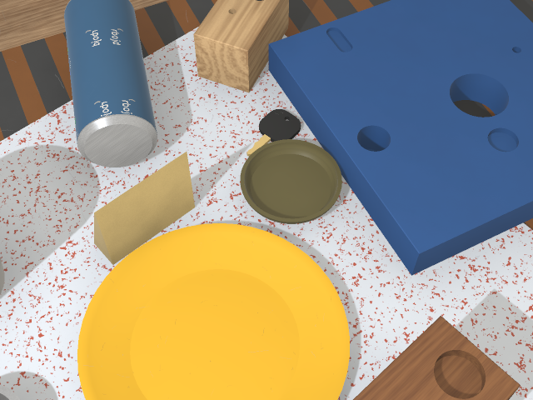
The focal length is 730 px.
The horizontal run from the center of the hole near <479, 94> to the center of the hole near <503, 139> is 0.041 m.
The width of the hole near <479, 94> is 0.041 m.
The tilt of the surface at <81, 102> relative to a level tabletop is 46 deg.
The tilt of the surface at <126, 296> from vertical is 72 deg.
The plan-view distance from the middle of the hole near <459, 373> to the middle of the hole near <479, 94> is 0.223 m.
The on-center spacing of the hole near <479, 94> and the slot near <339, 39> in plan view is 0.110 m.
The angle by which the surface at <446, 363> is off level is 0 deg.
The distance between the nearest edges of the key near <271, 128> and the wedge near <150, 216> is 0.055 m.
